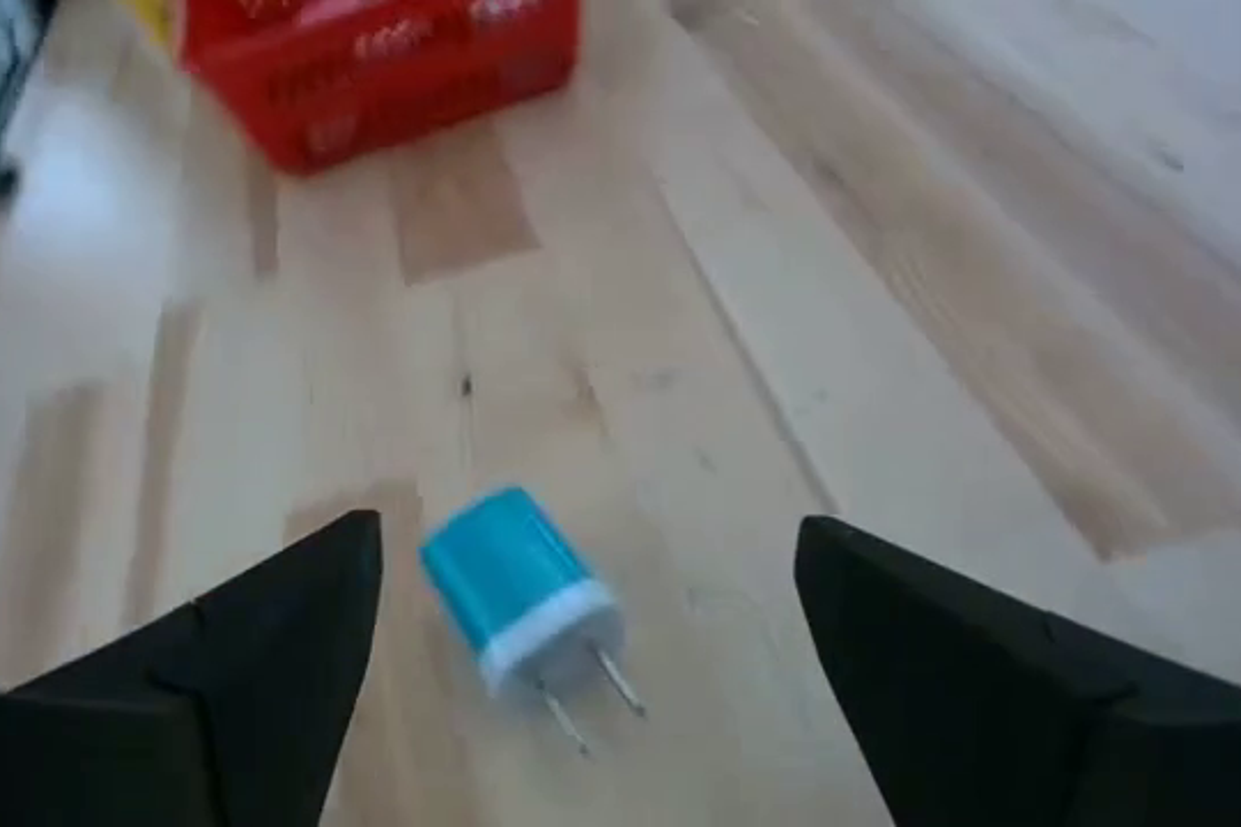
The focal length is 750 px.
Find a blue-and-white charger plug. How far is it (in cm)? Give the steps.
Location: (511, 584)
Opposite edges: (476, 661), (600, 582)
Apparent size = √((600 − 476)² + (661 − 582)²) = 147 px
Actual size ≈ 2.8 cm
Distance from the camera = focal length × actual size / apparent size = 750 × 2.8 / 147 = 14.3 cm
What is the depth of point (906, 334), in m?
0.20
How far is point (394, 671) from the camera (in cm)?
16.9
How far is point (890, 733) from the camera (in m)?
0.09
